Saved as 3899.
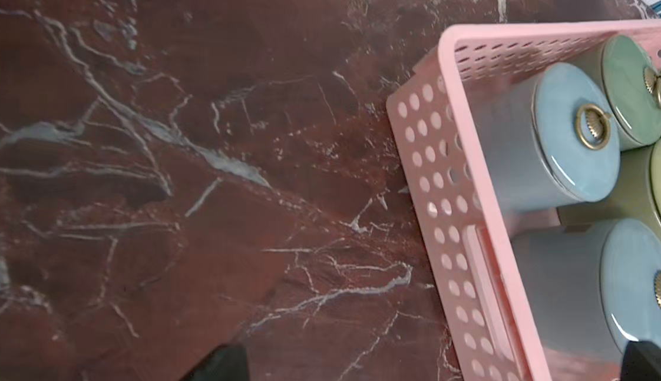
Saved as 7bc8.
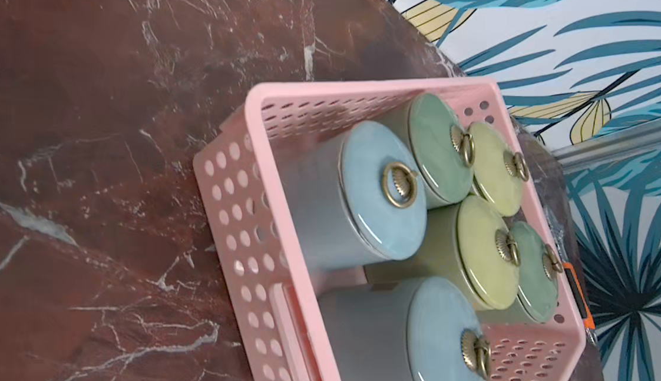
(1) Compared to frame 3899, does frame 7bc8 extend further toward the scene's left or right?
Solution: Right
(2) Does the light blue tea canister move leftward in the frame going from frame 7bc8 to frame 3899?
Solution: No
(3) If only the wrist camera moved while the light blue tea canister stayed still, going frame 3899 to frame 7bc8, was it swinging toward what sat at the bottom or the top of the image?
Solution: The top
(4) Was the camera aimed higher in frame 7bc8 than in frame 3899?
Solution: Yes
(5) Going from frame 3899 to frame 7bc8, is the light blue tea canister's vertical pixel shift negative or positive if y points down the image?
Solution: Positive
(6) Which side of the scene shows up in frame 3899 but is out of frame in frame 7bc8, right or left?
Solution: Left
